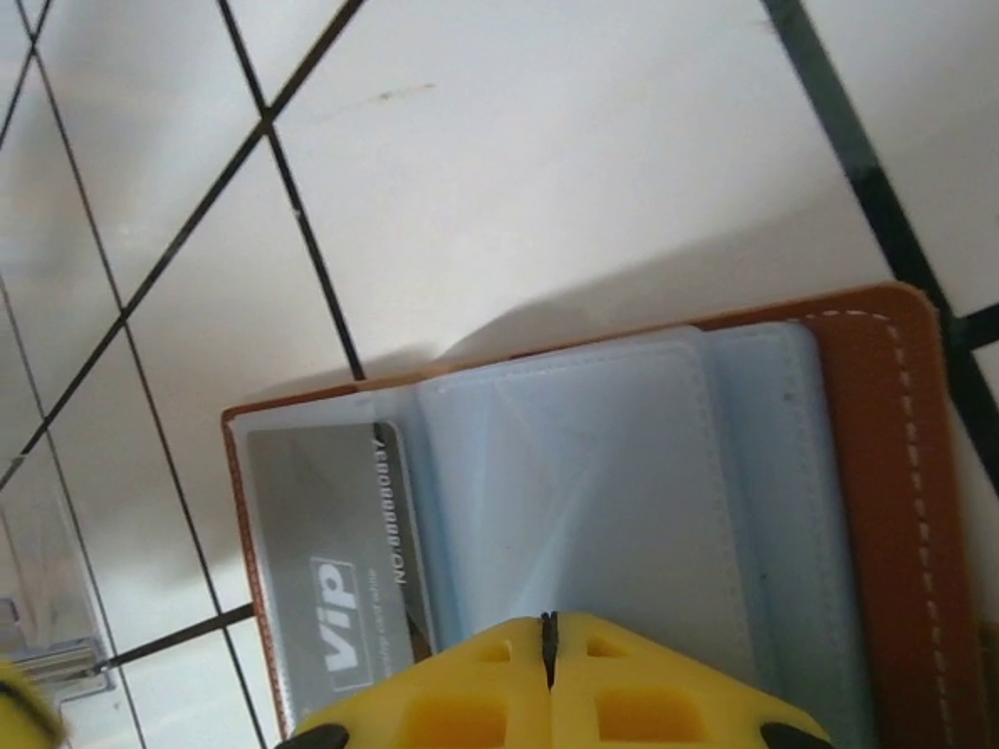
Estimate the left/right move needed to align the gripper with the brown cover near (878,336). 3.7 centimeters right.
